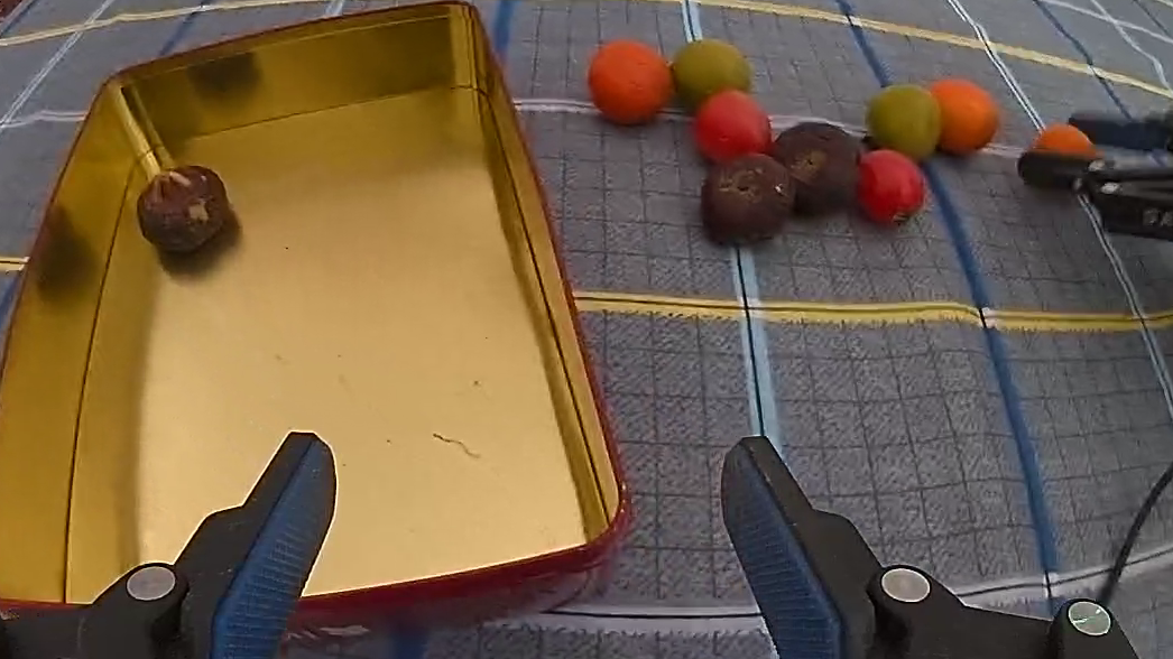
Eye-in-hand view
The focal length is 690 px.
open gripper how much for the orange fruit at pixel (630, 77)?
1.5 inches
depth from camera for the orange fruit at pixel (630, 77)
11.2 inches
